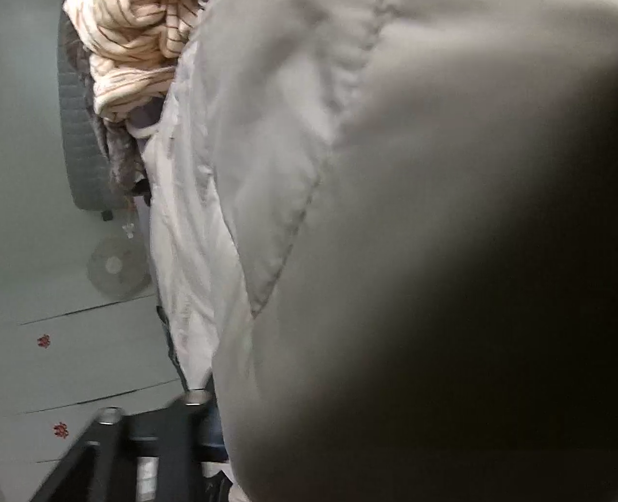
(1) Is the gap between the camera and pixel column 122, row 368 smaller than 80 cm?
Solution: nope
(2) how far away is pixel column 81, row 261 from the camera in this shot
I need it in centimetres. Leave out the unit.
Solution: 184.3
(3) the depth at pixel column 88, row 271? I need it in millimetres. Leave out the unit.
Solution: 1823
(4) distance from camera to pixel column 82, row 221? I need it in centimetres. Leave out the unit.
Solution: 172.0
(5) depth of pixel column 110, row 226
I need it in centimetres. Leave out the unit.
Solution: 188.8
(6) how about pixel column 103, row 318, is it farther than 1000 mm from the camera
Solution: yep
